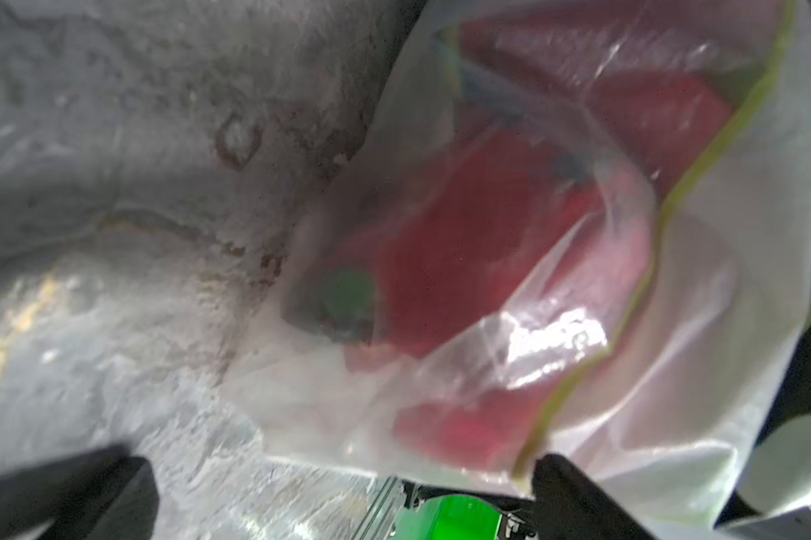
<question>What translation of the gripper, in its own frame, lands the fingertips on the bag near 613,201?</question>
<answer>right: 55 mm, up: 51 mm and forward: 23 mm</answer>
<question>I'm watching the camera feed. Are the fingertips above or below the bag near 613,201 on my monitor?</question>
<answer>below</answer>
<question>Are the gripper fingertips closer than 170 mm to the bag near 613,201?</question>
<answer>yep</answer>
